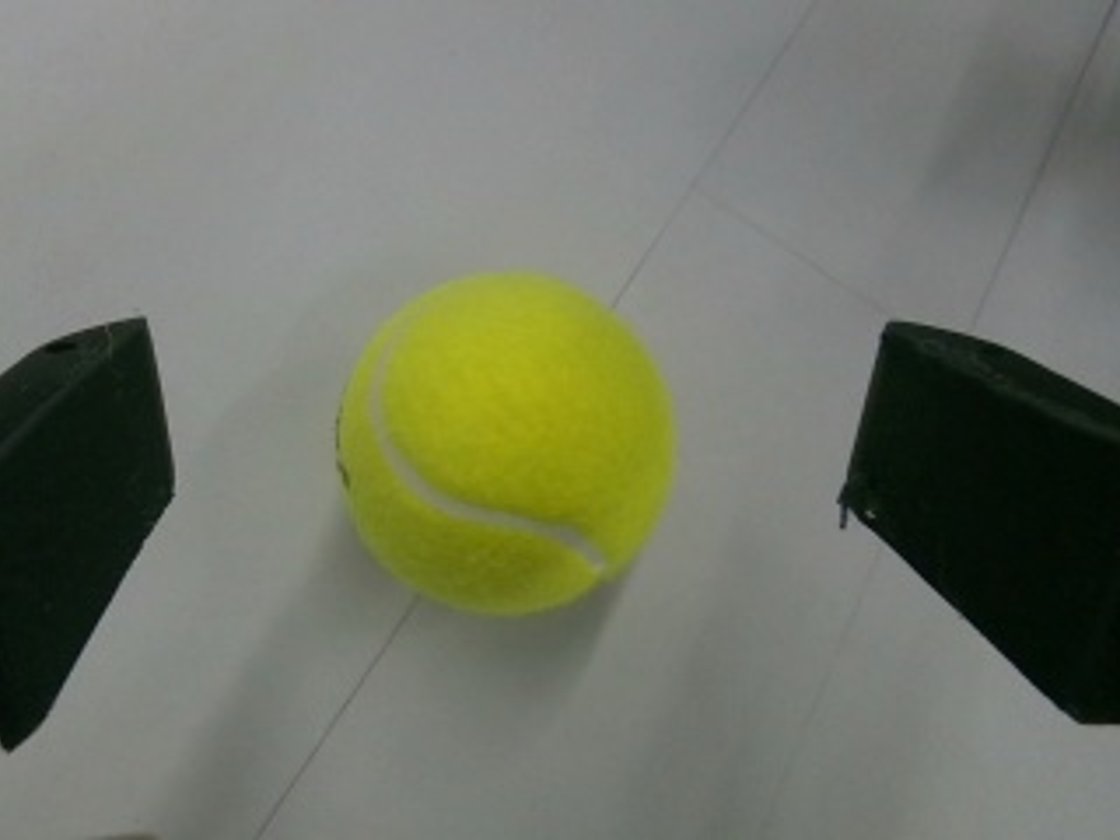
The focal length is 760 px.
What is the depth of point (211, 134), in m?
0.205
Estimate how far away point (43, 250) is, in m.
0.185
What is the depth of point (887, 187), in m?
0.242
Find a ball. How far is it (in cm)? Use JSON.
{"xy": [505, 439], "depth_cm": 12.1}
